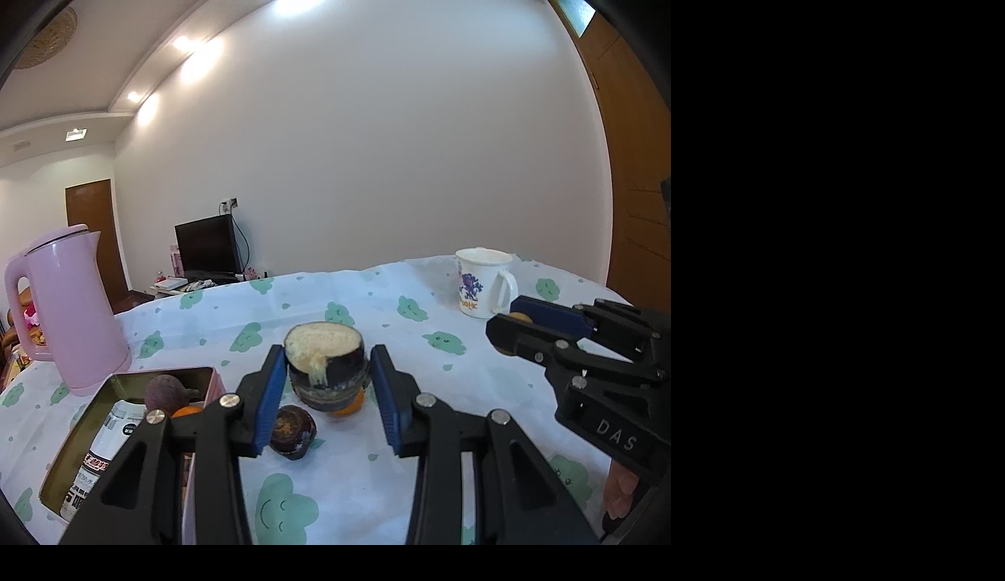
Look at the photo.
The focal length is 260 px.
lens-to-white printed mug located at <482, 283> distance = 0.3 m.
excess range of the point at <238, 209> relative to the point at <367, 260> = 0.3 m.
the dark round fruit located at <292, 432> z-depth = 0.2 m.
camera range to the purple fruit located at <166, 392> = 0.2 m.
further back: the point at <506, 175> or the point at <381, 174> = The point at <381, 174>.
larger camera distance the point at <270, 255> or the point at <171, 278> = The point at <171, 278>.
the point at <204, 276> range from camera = 2.0 m.
